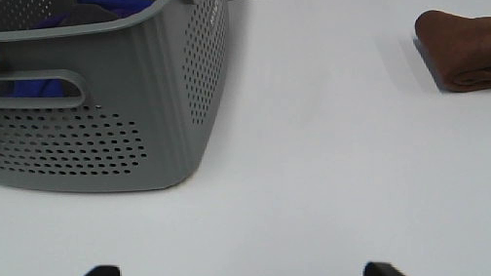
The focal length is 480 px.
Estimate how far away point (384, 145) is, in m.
0.482
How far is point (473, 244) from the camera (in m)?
0.403
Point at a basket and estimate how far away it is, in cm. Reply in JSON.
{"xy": [96, 104], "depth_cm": 37.5}
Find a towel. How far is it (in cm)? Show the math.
Location: (485, 51)
Edges: (483, 18), (483, 90)
Size in the image = 90 − 18 = 72 px
Actual size ≈ 8.1 cm
Depth = focal length × actual size ÷ size in the image = 480 × 8.1 ÷ 72 = 54.0 cm
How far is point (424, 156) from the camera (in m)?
0.469
